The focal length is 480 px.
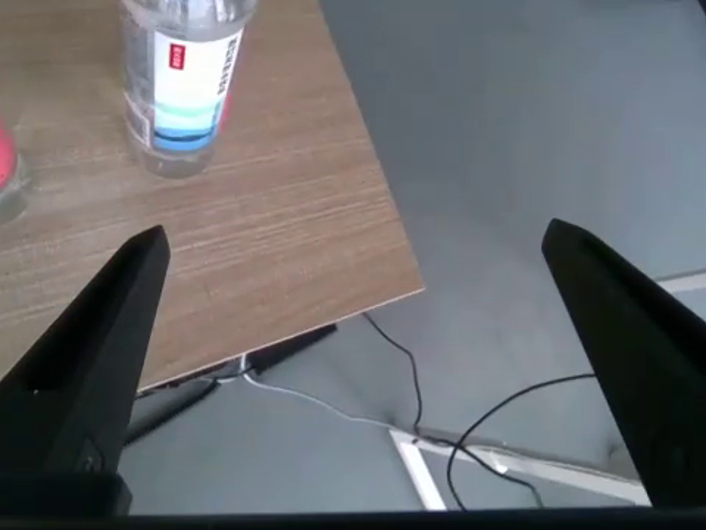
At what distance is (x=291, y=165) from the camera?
0.360 meters

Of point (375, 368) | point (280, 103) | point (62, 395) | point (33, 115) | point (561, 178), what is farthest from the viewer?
point (561, 178)

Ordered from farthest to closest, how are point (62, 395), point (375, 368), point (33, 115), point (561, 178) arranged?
point (561, 178) → point (375, 368) → point (33, 115) → point (62, 395)

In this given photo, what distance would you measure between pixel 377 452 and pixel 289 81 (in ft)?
3.099

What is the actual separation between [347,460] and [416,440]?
0.161 meters

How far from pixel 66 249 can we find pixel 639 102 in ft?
6.399

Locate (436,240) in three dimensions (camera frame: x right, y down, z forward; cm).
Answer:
(21.9, -6.5, 130.0)

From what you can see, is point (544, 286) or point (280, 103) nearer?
point (280, 103)

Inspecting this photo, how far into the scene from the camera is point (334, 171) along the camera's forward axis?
0.373 meters

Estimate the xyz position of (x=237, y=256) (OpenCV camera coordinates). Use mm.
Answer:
(-80, -6, 326)

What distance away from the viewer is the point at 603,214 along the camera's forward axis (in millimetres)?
1555

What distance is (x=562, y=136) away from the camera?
1.565 m

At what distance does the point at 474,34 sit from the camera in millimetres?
1512

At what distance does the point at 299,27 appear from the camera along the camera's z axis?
0.391 meters

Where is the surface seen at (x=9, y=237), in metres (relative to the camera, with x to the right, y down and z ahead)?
(-0.207, -0.016, 0.272)

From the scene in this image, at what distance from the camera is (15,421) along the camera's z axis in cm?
6.6

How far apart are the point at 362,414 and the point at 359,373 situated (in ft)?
0.308

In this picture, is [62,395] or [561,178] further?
[561,178]

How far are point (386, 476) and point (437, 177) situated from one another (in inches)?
30.81

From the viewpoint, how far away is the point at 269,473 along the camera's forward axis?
101.0 cm

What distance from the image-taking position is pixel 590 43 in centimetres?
170.8

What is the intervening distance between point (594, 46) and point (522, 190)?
68.3 cm

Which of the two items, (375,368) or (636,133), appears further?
(636,133)
